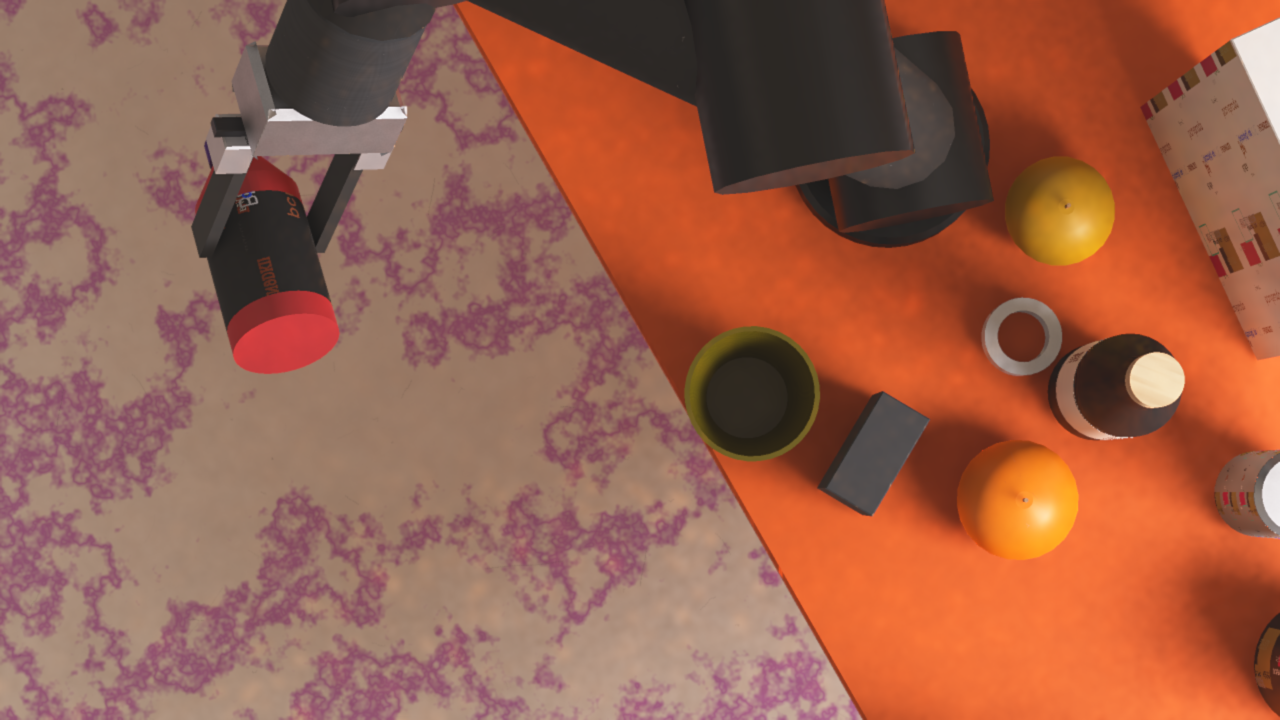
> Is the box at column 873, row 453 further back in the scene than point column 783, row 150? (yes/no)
Yes
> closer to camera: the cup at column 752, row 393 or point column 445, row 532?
cup at column 752, row 393
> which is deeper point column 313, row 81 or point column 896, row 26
point column 896, row 26
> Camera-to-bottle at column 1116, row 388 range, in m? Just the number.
1.78
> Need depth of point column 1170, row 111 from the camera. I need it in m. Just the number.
1.90
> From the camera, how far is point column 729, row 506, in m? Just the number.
2.87
